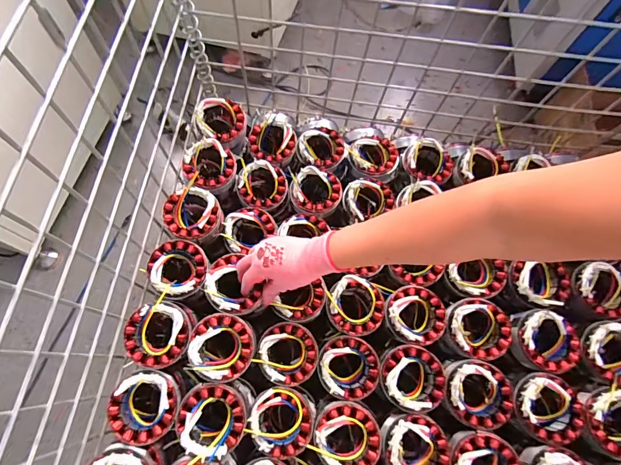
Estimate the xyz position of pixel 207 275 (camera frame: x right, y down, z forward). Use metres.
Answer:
(-0.148, 0.060, 0.497)

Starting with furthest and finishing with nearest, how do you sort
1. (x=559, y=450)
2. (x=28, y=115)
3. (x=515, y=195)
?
(x=28, y=115) > (x=559, y=450) > (x=515, y=195)

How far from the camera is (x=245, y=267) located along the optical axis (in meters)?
0.49

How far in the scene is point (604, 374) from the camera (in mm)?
538

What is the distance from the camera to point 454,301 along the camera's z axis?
1.947ft

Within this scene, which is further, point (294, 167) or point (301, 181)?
point (294, 167)

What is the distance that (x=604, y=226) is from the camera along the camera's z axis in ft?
0.82

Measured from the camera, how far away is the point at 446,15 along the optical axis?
49.4 cm

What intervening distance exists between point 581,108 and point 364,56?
1.189 ft

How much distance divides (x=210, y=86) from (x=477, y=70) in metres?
0.46

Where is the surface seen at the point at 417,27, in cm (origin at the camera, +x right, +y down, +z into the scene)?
(14.4, -28.3, 51.5)

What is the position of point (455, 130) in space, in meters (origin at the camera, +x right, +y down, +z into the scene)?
(0.267, -0.190, 0.703)

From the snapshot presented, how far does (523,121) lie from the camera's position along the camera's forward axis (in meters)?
0.66

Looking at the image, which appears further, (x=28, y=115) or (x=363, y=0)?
(x=28, y=115)

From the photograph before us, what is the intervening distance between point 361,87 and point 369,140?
3.53 inches

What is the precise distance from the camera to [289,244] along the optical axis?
48.0cm

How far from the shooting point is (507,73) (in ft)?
1.88

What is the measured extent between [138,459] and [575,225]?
494 millimetres

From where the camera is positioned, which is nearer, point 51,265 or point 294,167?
point 294,167

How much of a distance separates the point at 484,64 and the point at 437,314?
38.0cm

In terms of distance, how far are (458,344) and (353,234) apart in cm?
26.8

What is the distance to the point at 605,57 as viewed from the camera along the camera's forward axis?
0.54 m

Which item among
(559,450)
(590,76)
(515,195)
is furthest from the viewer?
(590,76)
